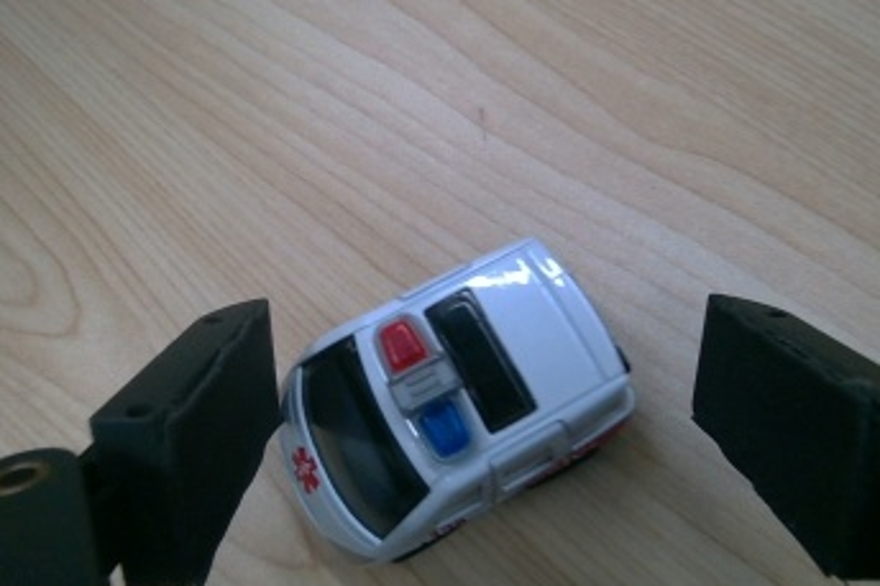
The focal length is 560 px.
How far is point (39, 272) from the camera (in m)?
0.132
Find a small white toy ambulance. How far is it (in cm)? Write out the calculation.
Pixel: (461, 392)
Endpoints: (292, 486), (597, 314)
Apparent size = √((597 - 292)² + (486 - 314)²) = 350 px
Physical size ≈ 5.6 cm
Depth = focal length × physical size / apparent size = 560 × 5.6 / 350 = 9.0 cm
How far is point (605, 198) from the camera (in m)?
0.133
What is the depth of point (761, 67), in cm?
14.4
